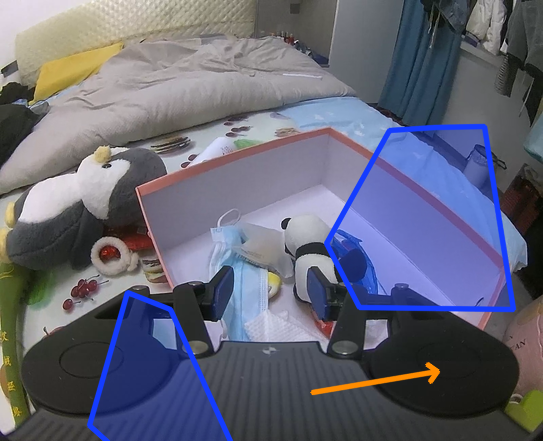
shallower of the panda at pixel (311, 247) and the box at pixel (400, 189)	the panda
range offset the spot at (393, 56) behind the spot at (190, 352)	1.723 meters
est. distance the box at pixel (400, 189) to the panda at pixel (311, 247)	0.161 meters
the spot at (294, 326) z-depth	0.258 meters
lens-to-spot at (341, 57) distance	1.631 meters
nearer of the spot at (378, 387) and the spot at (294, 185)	the spot at (378, 387)
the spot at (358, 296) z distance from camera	0.093 meters
